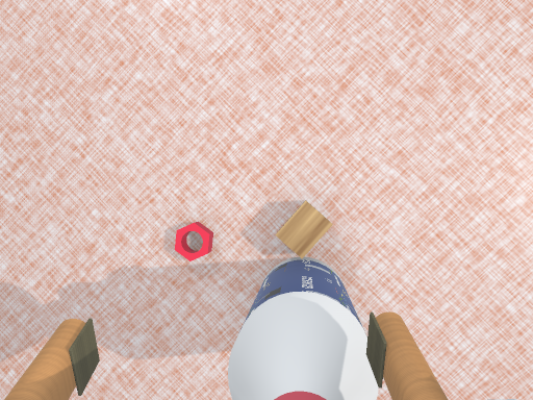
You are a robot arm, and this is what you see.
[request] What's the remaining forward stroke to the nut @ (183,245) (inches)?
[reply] Approx. 6.2in.
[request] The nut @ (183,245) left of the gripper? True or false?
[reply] True.
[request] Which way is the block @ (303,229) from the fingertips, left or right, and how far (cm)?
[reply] Roughly 4.1cm to the right.
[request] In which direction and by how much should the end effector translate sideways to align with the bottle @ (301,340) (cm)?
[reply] 2.6cm to the right, approximately.
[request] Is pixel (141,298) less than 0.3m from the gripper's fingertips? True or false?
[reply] True.
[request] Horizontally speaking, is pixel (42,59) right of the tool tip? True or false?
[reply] False.
